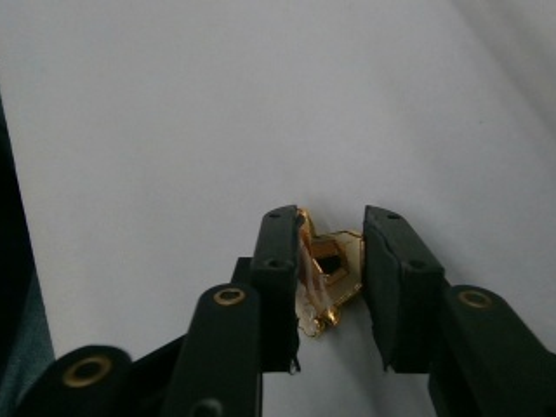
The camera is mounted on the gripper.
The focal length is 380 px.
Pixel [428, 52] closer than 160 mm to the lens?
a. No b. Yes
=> b
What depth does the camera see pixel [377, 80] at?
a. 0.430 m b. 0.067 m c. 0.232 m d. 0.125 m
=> d
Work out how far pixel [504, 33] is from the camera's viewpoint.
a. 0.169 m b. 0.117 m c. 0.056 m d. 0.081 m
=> b
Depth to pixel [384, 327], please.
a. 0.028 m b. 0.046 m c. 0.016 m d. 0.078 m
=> d
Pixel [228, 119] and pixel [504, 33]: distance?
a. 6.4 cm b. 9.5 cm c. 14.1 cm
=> b
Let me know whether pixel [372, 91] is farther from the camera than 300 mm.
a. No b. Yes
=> a
